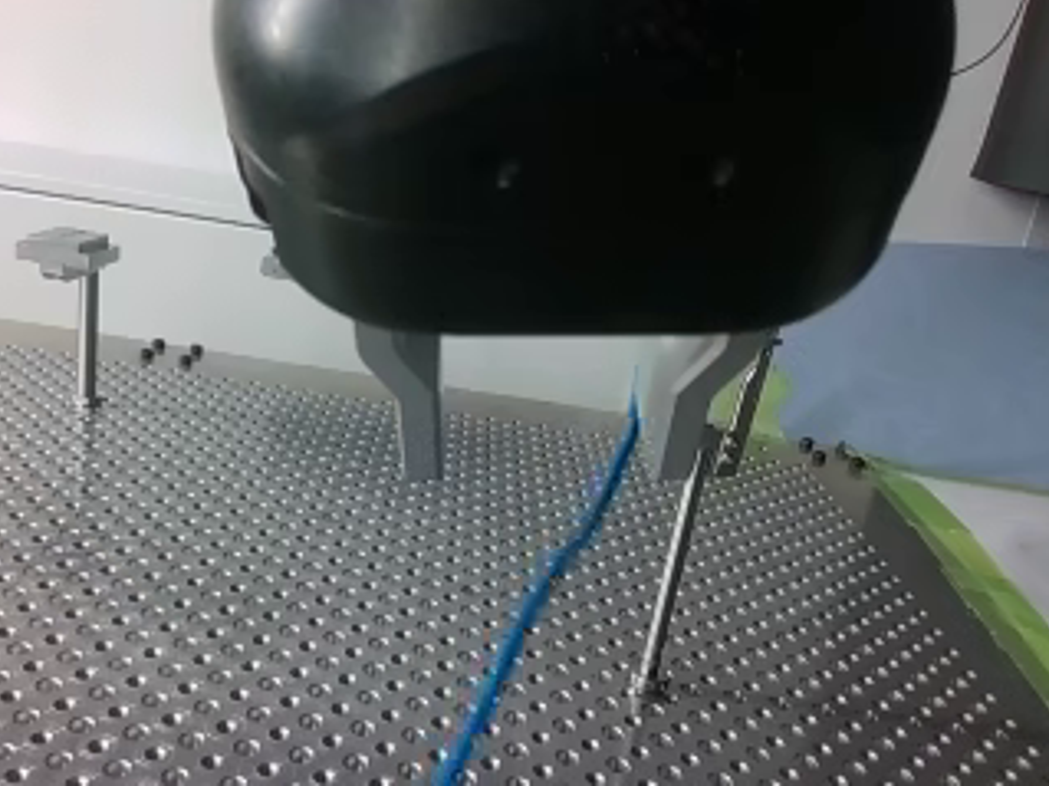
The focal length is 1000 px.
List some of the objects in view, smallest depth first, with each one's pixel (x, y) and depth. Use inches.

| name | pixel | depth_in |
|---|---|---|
| metal post | [646, 679] | 17.2 |
| metal post | [90, 399] | 25.9 |

